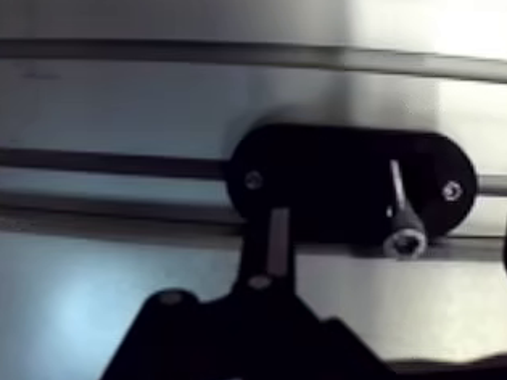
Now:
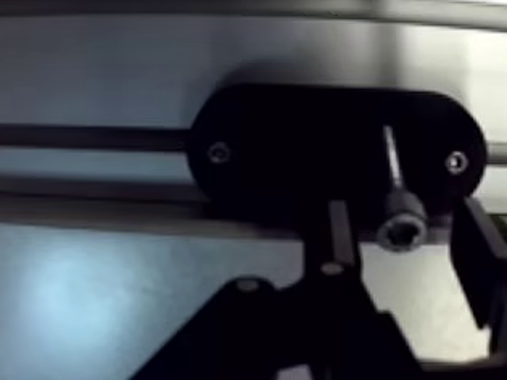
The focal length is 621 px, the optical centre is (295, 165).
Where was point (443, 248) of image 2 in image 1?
[440, 265]
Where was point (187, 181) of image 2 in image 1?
[225, 203]
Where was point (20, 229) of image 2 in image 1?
[76, 243]
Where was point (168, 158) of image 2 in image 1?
[209, 184]
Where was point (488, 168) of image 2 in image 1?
[478, 196]
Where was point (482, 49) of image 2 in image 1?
[475, 96]
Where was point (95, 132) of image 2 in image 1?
[146, 161]
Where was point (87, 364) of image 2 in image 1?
hidden
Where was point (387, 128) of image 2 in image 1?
[393, 161]
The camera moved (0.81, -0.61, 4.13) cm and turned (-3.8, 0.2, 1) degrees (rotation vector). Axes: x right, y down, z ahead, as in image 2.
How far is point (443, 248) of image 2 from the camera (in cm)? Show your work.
In image 1: (440, 265)
Lens distortion: too large to triangulate
Estimated depth ≈ 22.3 cm
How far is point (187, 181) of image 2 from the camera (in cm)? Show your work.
In image 1: (225, 203)
Lens distortion: small
Without the rotation = (225, 203) rotated by (3.8, -0.2, -1) degrees = (223, 163)
Shift in x = 223 - 187 = 36 px
Pixels from centre = 223 - 295 = -72 px
Depth = (focal length × move right - pixels from centre × move ahead) / shift = (621 × 0.81 - (-72) × 4.13) / 36 = (503.01 - (-297.36)) / 36 = 800.37 / 36 = 22.2 cm
